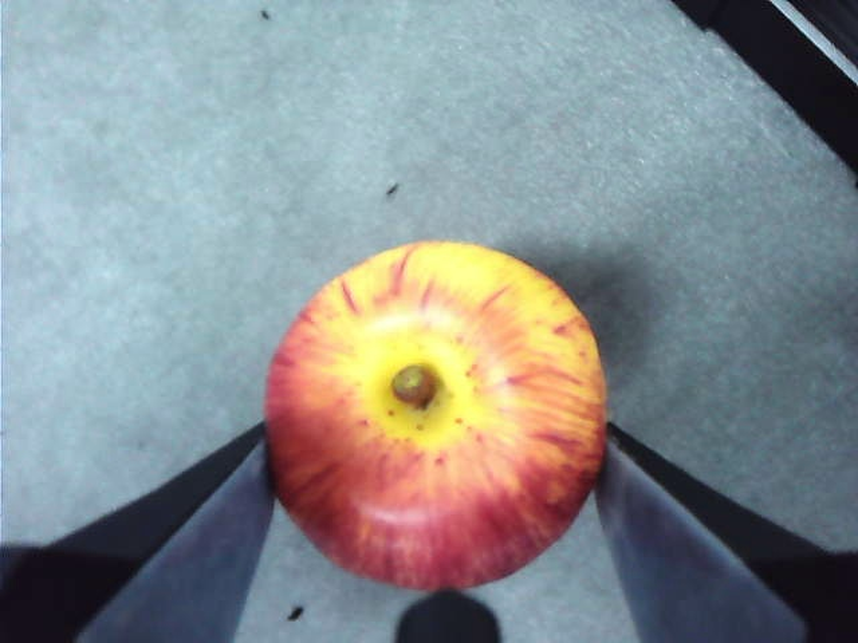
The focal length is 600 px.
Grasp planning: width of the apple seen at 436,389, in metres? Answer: 0.064 metres wide.
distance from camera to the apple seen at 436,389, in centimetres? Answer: 10.7 centimetres from the camera.
